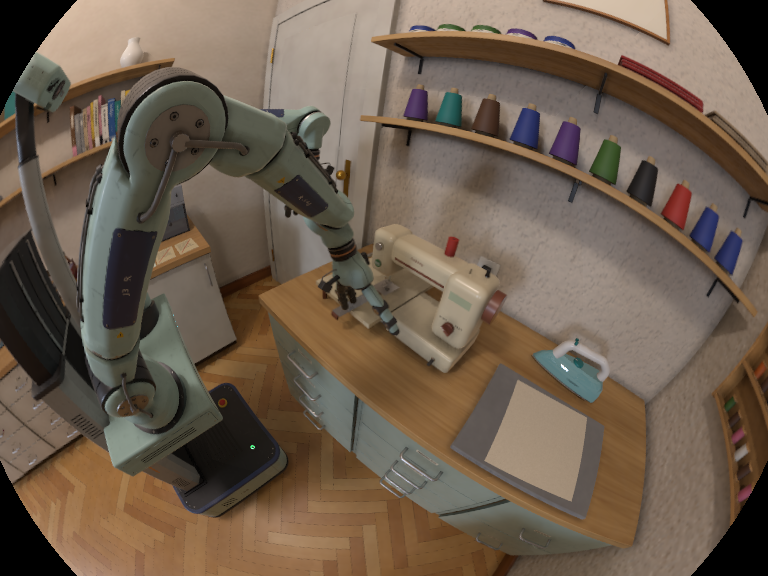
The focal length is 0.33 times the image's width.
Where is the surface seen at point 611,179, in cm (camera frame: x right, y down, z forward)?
(55.8, -26.6, 40.2)

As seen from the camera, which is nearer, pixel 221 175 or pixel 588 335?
pixel 588 335

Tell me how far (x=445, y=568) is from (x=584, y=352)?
1.127m

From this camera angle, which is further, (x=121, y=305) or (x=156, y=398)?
(x=156, y=398)

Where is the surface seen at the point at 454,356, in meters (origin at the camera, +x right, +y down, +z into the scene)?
(0.182, 0.177, 0.622)

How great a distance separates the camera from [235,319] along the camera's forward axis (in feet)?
5.508

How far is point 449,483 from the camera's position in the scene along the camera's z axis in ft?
1.804

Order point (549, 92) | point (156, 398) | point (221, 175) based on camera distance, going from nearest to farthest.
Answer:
point (156, 398), point (549, 92), point (221, 175)

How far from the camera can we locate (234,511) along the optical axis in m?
0.704

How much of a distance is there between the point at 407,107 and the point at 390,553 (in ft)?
5.781

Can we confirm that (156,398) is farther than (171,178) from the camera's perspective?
Yes

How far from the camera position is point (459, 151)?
2.503 feet

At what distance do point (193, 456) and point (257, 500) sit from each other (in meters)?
0.369

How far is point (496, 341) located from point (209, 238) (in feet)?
6.206

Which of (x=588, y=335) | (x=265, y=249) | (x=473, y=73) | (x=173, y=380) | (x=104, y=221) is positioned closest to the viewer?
(x=104, y=221)

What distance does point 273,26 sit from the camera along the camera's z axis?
2.943 feet

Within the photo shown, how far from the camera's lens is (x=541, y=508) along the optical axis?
34.1 centimetres

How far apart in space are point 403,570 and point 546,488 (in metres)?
0.865

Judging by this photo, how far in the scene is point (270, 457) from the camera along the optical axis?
31.29 inches

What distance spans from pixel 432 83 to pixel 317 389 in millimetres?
1182

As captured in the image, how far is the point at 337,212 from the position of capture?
0.438 m

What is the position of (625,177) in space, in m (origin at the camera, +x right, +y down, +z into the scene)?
(0.695, -0.318, 0.442)

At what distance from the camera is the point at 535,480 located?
0.392 meters
